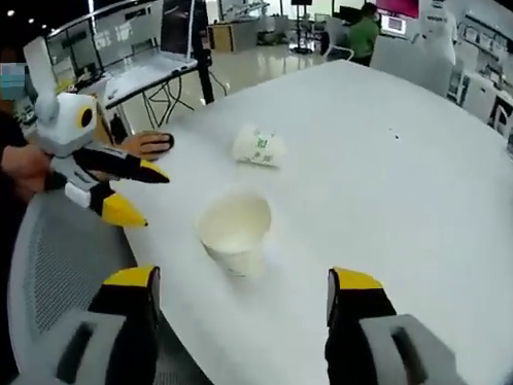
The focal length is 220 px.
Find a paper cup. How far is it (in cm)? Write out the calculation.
Pixel: (237, 219)
Opposite edges: (195, 226), (264, 236)
Apparent size = √((264 − 195)² + (236 − 226)²) = 70 px
Real size ≈ 6.6 cm
Distance from the camera = focal length × real size / apparent size = 220 × 6.6 / 70 = 20.7 cm
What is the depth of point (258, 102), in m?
0.642
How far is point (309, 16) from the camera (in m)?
3.803
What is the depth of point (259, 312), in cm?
21.9
